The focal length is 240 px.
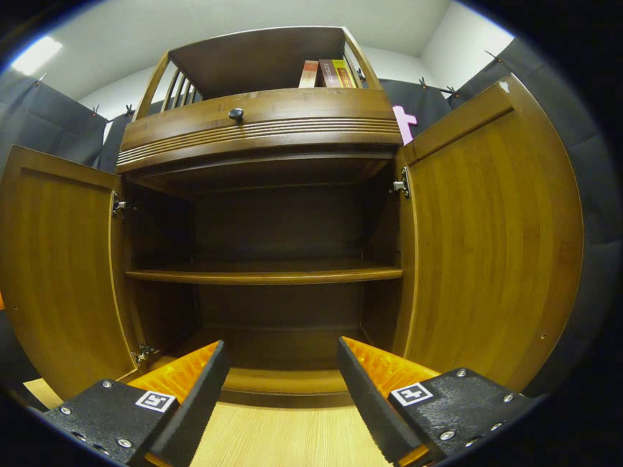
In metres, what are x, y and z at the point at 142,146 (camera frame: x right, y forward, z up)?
(-0.339, 0.346, 0.212)

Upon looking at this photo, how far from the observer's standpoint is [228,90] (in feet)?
2.46

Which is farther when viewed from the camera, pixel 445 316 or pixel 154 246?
pixel 154 246

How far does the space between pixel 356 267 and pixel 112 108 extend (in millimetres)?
1758

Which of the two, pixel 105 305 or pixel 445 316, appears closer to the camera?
pixel 445 316

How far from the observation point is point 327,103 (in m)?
0.36

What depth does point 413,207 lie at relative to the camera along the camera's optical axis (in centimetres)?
32.5

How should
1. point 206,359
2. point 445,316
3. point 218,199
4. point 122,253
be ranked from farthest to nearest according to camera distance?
point 218,199, point 122,253, point 445,316, point 206,359

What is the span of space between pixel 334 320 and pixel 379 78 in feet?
4.32

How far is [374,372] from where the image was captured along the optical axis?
102 mm

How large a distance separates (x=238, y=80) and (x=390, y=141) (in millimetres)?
737

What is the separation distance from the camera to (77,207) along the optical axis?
0.26 meters

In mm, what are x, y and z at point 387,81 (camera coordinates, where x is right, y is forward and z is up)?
(453, 918, 902)

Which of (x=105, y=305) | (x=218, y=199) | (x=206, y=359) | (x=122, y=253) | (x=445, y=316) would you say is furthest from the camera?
(x=218, y=199)

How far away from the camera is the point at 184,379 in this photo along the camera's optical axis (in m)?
0.08

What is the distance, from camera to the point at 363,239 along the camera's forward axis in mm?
701

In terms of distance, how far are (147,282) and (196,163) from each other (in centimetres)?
35.8

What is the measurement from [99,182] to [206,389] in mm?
467

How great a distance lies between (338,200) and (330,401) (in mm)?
670

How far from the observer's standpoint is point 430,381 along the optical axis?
0.231 ft

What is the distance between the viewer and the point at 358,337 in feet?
2.15

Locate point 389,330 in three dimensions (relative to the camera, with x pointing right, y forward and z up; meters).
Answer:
(0.168, 0.416, -0.223)

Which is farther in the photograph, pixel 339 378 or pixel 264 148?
pixel 339 378
